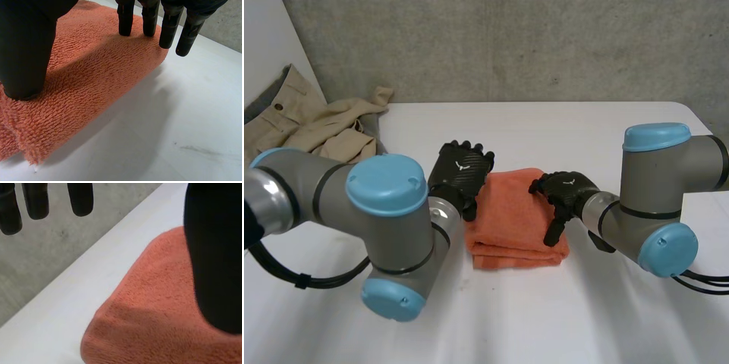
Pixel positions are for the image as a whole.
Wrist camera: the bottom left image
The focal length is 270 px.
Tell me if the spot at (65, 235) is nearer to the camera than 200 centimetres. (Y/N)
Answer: Y
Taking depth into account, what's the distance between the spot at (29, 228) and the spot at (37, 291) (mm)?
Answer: 157 millimetres
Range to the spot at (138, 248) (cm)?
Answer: 50.2 centimetres
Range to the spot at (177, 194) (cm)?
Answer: 65.7 centimetres
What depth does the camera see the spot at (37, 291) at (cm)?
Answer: 65.1 centimetres
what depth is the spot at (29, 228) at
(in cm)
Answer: 64.5 centimetres
